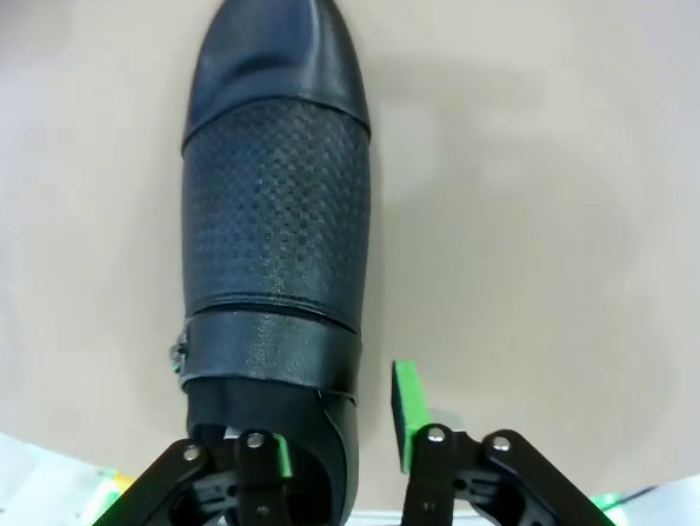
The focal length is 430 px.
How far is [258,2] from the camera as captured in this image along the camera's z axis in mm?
151

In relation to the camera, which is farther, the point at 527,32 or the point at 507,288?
the point at 507,288

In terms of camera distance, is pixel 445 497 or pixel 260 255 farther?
pixel 260 255

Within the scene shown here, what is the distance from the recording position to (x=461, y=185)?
195 millimetres

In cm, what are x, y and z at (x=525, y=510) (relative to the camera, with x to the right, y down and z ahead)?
(4.1, 5.7, 8.2)

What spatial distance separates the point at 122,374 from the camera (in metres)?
0.260

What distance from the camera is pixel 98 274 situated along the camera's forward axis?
235 millimetres

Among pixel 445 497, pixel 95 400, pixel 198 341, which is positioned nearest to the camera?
pixel 445 497

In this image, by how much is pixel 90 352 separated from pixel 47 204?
0.107 m

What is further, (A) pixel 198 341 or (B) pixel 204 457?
(A) pixel 198 341

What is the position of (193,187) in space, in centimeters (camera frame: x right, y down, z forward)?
(-6.2, -3.0, 16.0)

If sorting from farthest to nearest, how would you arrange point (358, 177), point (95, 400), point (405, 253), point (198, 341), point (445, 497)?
point (95, 400)
point (405, 253)
point (358, 177)
point (198, 341)
point (445, 497)

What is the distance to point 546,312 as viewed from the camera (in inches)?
8.31

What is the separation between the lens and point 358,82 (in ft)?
0.538

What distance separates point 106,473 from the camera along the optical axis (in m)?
0.484

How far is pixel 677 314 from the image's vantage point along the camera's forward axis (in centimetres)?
20.2

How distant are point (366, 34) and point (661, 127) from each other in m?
0.157

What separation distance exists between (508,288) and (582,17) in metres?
0.144

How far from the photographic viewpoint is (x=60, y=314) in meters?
0.250

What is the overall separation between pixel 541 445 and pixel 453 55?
236 millimetres

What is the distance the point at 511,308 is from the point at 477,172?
74 millimetres

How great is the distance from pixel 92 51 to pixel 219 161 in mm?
130

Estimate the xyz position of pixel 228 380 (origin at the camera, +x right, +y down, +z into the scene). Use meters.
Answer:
(-0.039, 0.037, 0.129)
